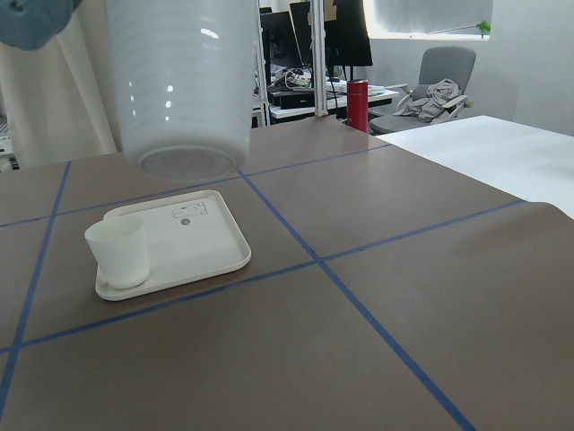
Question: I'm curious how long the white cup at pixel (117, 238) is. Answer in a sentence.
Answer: The longest visible dimension of the white cup at pixel (117, 238) is 101 mm.

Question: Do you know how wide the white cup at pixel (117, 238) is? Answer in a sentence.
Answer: The span of the white cup at pixel (117, 238) from edge to edge is 66 mm.

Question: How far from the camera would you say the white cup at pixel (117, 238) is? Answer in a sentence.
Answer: The white cup at pixel (117, 238) lies at roughly 584 mm from the camera.

